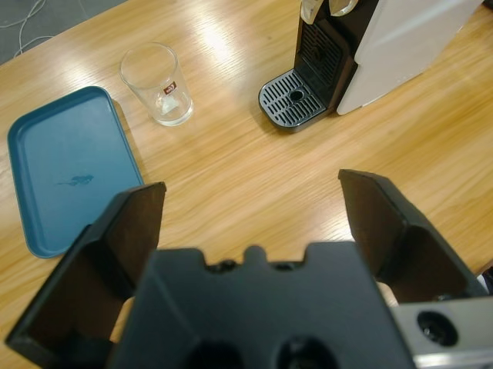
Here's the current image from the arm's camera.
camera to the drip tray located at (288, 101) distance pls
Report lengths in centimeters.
33
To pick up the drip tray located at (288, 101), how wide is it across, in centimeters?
7
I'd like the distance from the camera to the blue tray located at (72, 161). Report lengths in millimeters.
341
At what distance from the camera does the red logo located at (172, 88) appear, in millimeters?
286
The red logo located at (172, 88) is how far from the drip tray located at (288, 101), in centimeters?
16
